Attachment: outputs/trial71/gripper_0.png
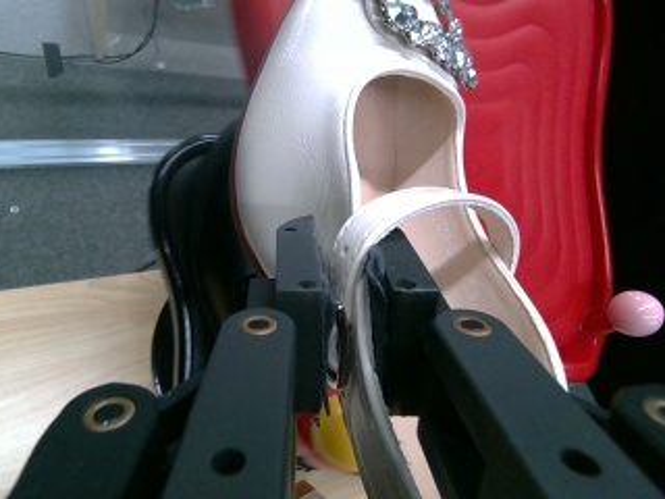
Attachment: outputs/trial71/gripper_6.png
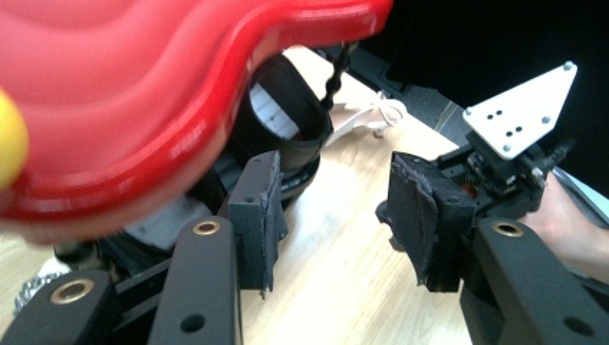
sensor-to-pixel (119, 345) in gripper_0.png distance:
48 centimeters
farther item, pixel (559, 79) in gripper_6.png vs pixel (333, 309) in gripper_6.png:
Pixel (333, 309) in gripper_6.png
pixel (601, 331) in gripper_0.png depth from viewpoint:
34 centimeters
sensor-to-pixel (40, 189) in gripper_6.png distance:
9 centimeters
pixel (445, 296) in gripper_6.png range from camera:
43 centimeters
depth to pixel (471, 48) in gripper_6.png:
122 centimeters
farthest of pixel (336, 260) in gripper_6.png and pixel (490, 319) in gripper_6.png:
Pixel (336, 260) in gripper_6.png
